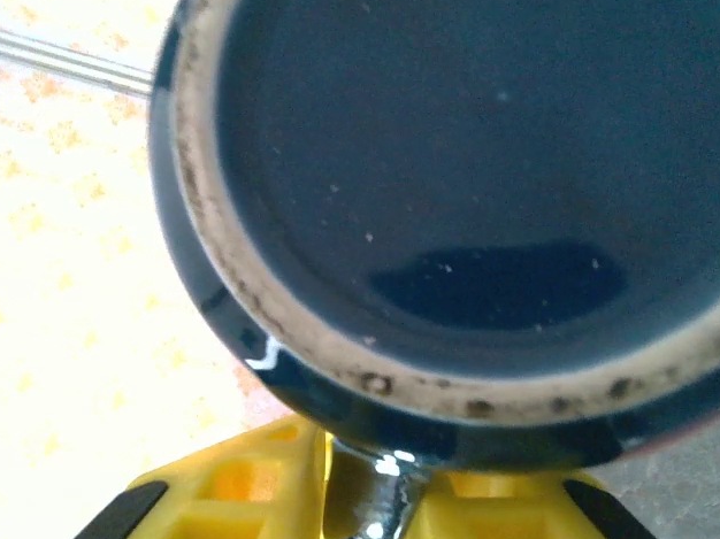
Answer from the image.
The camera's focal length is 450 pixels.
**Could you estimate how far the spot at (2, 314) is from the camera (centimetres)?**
61.9

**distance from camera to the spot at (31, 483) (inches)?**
23.0

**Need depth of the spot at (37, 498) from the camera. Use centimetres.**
58.3

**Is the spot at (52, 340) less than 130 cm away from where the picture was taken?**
Yep.

